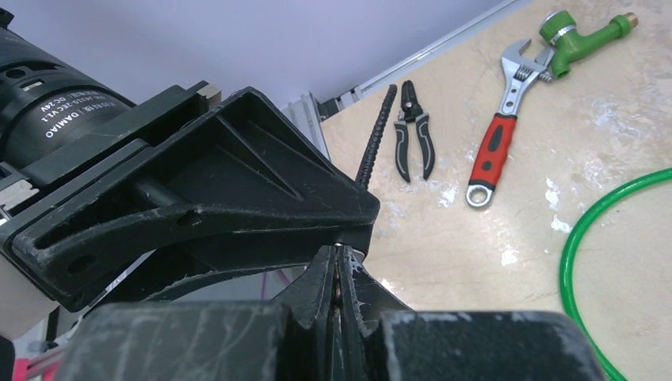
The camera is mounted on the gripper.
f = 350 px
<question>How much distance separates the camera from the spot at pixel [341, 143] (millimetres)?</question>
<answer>Approximately 585 millimetres.</answer>
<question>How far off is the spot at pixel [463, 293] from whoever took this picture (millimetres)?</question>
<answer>Approximately 419 millimetres.</answer>
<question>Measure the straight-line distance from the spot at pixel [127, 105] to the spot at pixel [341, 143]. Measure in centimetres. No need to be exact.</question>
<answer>Approximately 45 centimetres.</answer>
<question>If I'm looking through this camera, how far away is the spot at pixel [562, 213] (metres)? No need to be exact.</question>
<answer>Approximately 0.40 metres.</answer>
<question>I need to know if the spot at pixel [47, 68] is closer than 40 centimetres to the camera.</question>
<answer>Yes.</answer>
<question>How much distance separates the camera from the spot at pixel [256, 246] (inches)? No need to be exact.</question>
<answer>Approximately 7 inches.</answer>
